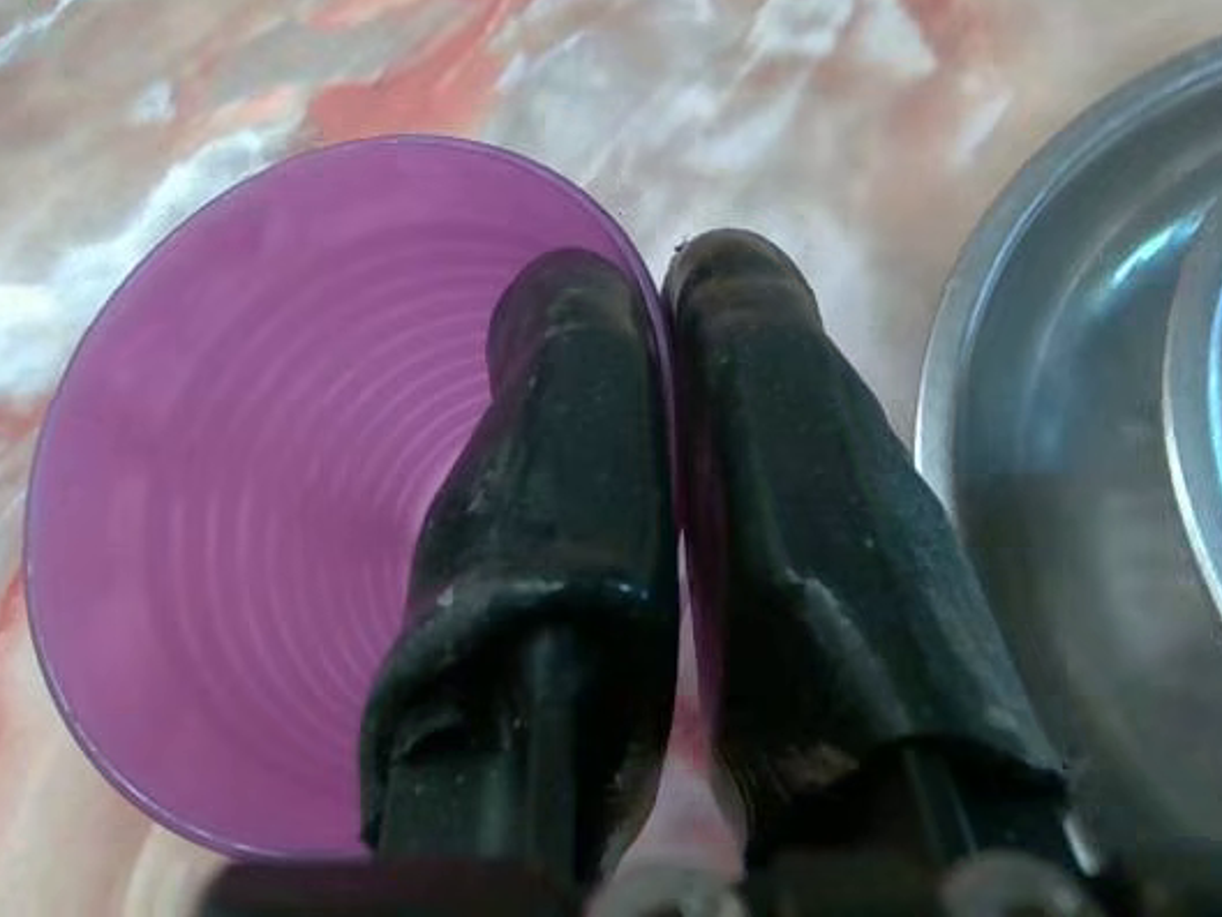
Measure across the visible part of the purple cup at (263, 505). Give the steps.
Physical span ≈ 7.8 cm
Endpoints: (124, 793), (442, 139)
Span in pixels = √((442 − 124)² + (793 − 139)²) = 727 px
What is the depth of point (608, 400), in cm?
6.6
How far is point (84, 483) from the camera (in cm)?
10.9
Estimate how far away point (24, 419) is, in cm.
23.2
